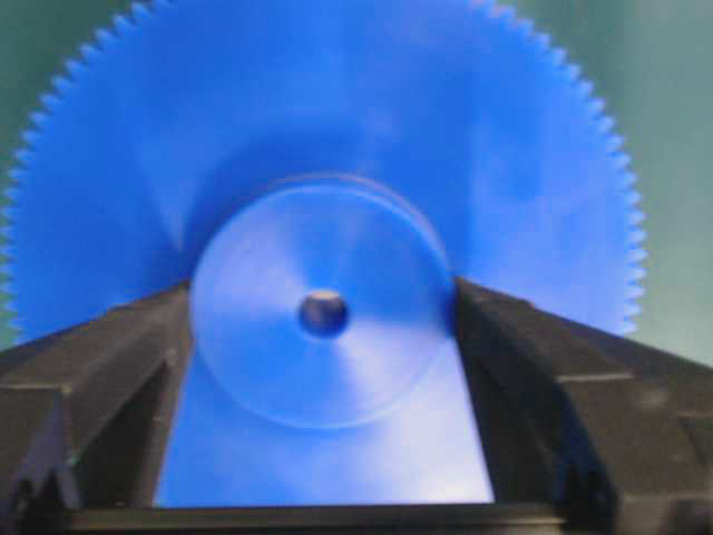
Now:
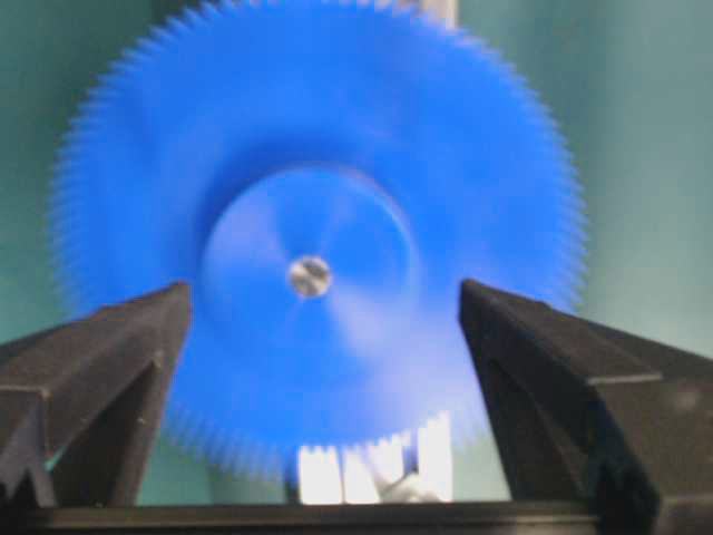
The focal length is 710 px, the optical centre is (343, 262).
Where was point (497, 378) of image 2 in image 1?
on the gripper
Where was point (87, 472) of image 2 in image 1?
on the gripper
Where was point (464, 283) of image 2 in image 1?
moved
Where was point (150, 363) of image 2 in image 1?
on the gripper
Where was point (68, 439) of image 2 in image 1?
on the gripper
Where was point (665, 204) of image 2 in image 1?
[697, 194]
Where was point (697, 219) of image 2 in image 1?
out of view
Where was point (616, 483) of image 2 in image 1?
on the gripper
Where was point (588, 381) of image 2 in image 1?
on the gripper
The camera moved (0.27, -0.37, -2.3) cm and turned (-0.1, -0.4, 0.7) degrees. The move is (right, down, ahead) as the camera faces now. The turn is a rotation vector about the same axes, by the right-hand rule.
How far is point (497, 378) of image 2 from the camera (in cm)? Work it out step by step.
Match in image 1: it moves with the camera, so can't triangulate
Depth by eye: about 14.4 cm
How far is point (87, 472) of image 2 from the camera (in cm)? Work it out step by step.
Match in image 1: it moves with the camera, so can't triangulate
Depth by eye: about 12.7 cm
